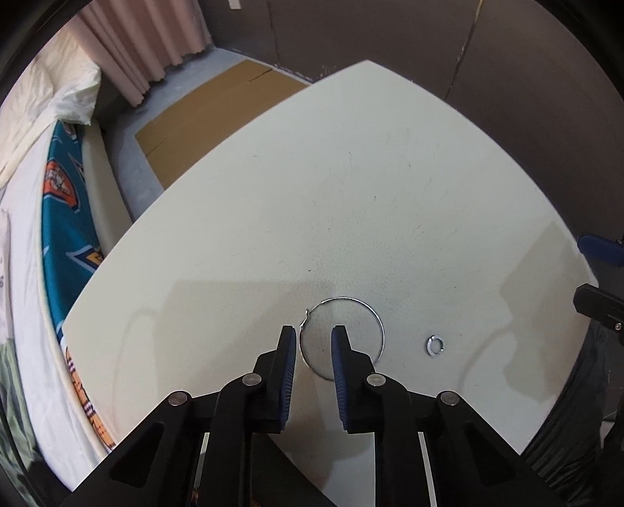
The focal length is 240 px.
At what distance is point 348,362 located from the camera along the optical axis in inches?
3.48

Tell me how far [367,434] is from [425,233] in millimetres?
134

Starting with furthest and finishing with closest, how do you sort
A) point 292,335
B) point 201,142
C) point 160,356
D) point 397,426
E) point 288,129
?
point 201,142
point 288,129
point 160,356
point 292,335
point 397,426

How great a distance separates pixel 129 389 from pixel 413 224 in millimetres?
242

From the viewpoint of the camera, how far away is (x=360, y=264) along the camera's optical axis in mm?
147

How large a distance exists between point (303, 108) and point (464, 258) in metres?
0.176

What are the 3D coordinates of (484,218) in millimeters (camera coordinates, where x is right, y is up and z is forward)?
(130, 29, 150)

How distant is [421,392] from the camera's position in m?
0.121

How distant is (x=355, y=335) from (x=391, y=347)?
2.3 cm

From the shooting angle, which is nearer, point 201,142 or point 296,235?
point 296,235

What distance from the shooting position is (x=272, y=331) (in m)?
0.138

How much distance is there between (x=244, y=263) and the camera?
0.494ft

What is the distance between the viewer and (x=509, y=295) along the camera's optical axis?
132 millimetres

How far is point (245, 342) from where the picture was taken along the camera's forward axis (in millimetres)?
136

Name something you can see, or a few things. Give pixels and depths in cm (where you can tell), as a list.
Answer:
- white table [350, 173]: 16.5 cm
- small silver ring [435, 345]
- thin wire hoop [352, 302]

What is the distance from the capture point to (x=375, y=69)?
203 mm

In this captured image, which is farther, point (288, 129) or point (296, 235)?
point (288, 129)

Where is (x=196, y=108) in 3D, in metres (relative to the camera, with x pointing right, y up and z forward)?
(-0.501, 0.645, 0.843)
